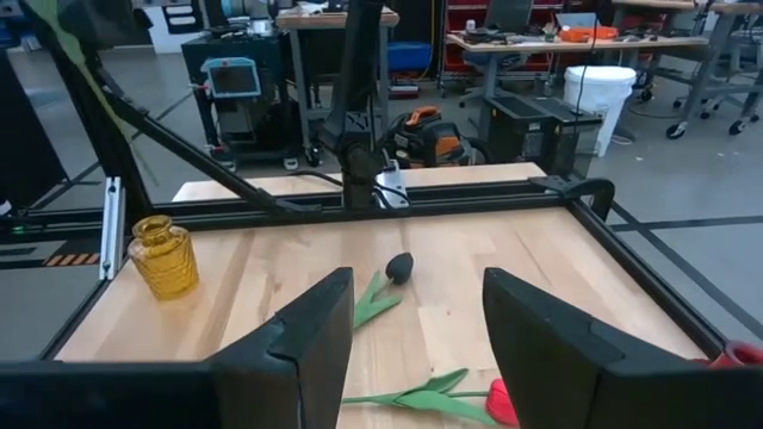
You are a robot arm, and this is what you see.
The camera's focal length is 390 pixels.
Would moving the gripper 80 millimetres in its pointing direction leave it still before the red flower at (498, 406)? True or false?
True
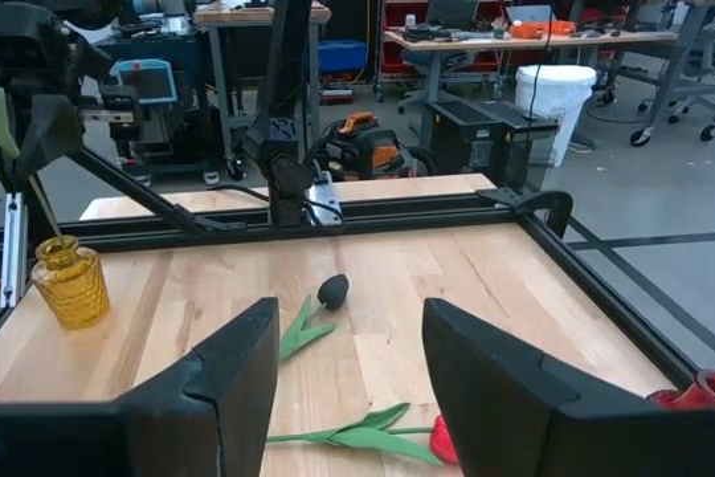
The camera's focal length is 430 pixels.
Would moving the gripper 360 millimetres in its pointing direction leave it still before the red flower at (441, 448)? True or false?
False
